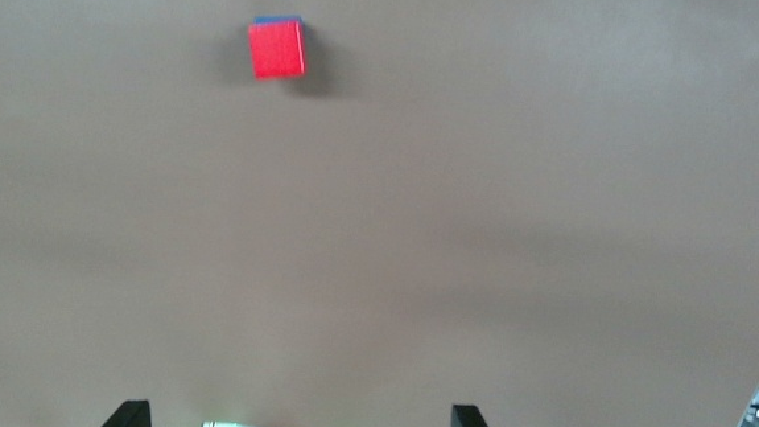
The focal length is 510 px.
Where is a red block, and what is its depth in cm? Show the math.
Pixel: (277, 48)
Edge pixels: (274, 22), (279, 77)
Span in pixels = sqrt((279 - 274)^2 + (77 - 22)^2) = 55 px
Physical span: about 5.3 cm
Distance = focal length * physical span / span in pixels = 510 * 5.3 / 55 = 49.1 cm
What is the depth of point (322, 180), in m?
0.62
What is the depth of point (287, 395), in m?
0.72
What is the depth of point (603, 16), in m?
0.57
